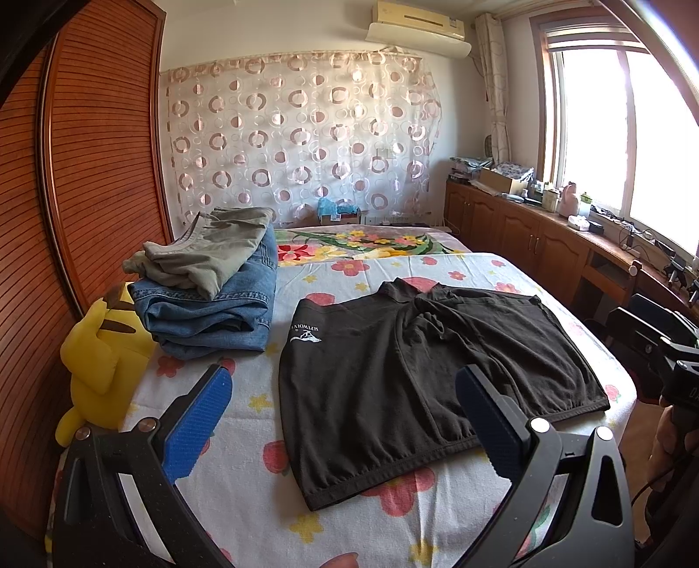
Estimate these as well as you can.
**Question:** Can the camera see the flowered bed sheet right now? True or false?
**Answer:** True.

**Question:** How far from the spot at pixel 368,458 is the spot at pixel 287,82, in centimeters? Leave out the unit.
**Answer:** 215

